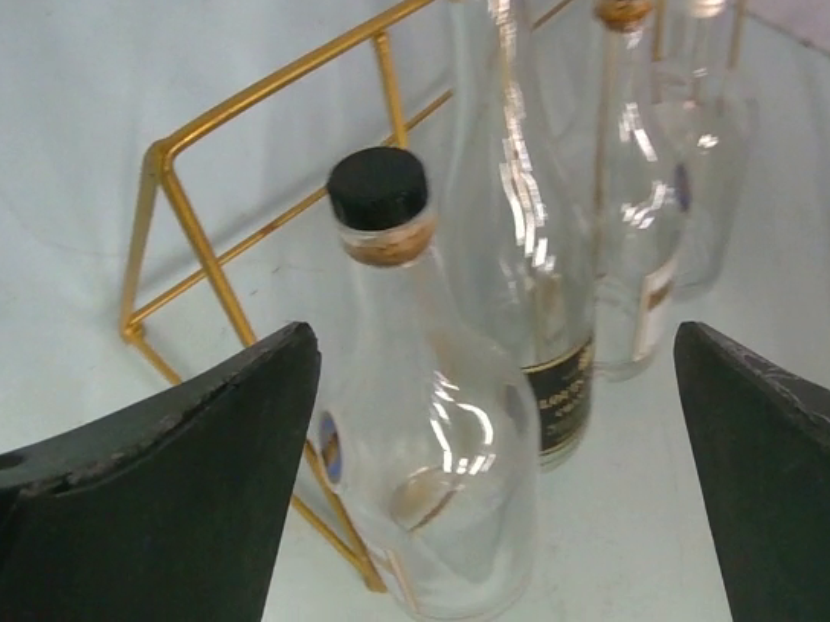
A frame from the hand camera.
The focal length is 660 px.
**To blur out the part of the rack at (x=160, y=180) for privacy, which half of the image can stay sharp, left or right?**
right

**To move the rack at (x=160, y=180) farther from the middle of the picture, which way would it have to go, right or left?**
left

